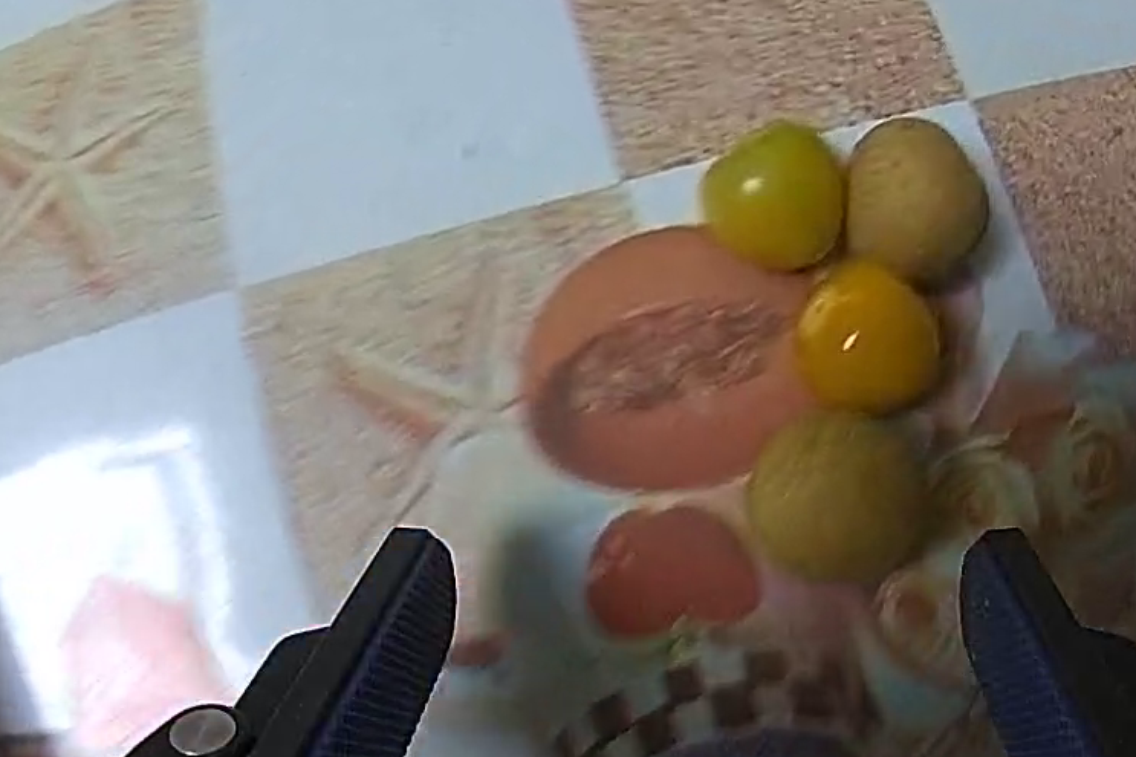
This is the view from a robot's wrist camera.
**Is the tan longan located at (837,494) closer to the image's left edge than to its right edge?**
no

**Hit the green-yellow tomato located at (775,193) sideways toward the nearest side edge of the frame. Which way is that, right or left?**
right

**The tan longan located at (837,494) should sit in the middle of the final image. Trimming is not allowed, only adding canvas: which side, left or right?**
right

